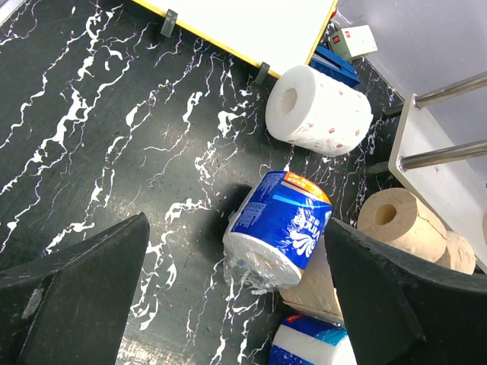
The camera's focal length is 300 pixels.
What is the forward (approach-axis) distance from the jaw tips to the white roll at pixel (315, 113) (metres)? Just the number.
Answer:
0.239
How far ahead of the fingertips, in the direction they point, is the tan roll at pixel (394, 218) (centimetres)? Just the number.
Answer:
19.0
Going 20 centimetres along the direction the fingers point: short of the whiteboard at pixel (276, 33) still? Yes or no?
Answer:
Yes
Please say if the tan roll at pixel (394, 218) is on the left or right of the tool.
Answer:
right
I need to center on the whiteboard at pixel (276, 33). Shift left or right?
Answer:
right
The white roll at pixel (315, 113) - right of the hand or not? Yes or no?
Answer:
Yes
